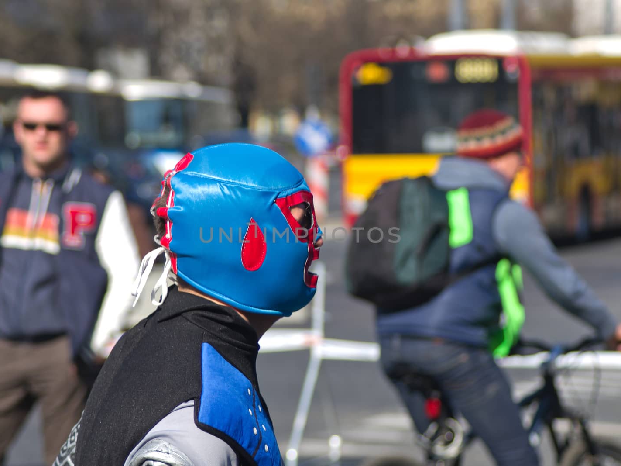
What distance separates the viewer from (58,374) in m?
7.80

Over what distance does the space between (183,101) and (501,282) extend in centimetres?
5330

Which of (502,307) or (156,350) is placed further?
(502,307)

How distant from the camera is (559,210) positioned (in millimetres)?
33396

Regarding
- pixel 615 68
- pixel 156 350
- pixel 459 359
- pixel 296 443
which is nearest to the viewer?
pixel 156 350

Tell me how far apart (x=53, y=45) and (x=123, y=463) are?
63.9 metres

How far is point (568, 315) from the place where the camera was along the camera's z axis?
21.4 meters

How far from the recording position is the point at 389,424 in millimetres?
13339

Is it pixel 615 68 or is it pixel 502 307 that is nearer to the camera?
pixel 502 307

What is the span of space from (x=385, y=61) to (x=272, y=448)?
97.2ft

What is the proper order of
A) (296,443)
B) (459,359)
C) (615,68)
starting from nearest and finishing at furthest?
(459,359) < (296,443) < (615,68)

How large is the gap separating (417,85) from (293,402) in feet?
60.7

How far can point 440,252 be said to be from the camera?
7424 millimetres

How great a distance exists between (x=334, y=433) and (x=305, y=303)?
322 inches

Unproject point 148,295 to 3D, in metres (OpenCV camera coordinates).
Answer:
(-1.46, 0.56, 19.79)

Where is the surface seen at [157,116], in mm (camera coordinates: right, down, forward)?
(-4203, -3206, 60572)

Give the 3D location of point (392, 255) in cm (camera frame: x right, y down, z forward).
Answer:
(28, 8, 754)

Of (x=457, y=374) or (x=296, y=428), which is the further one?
(x=296, y=428)

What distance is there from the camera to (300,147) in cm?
4884

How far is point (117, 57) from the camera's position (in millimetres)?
76340

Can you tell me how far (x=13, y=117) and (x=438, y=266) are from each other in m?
38.2

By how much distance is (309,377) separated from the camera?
12.1 m

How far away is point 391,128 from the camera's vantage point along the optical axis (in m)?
32.7
